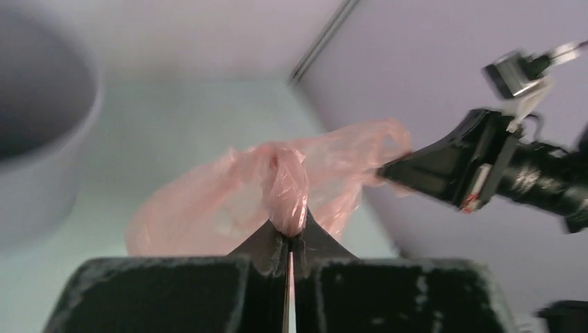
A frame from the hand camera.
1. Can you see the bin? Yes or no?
yes
